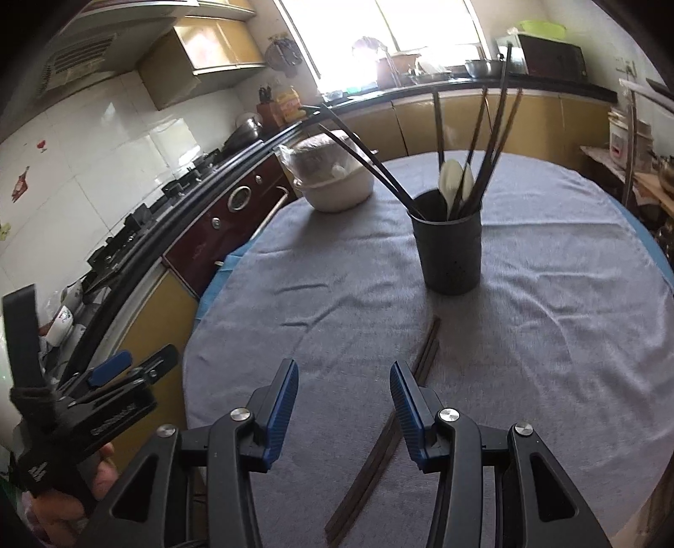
<question>Which is further into the scene, point (332, 194) or point (563, 264)? Reply in plain English.</question>
<answer>Point (332, 194), I'd say.</answer>
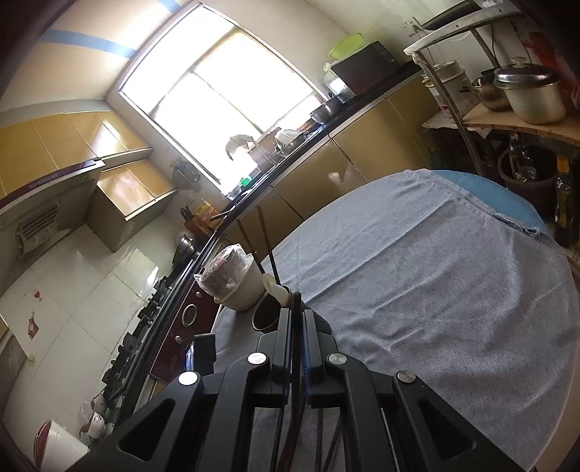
<question>Which is further into the scene, point (316, 169) or point (190, 206)? Reply in plain English.</question>
<answer>Point (190, 206), I'd say.</answer>
